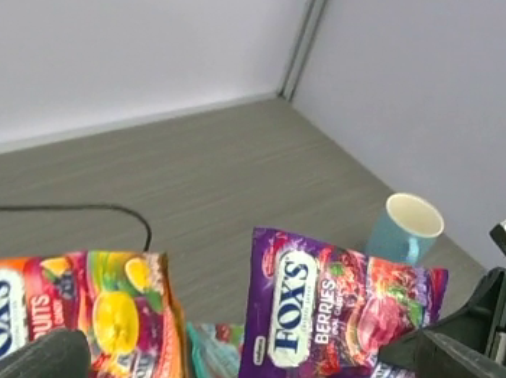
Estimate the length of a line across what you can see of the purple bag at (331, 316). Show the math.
Physical size: about 14.5 cm
Edges: (248, 307), (420, 326)
Size in pixels = sqrt((420 - 248)^2 + (326 - 307)^2) = 173 px
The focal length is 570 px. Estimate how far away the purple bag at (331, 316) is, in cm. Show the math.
Distance from the camera = focal length * physical size / size in pixels = 570 * 14.5 / 173 = 47.8 cm
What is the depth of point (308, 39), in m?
1.035
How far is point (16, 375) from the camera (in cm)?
10.7
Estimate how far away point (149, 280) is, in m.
0.404
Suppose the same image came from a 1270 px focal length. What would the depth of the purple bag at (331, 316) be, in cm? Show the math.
Distance from the camera = focal length * physical size / size in pixels = 1270 * 14.5 / 173 = 106.4 cm
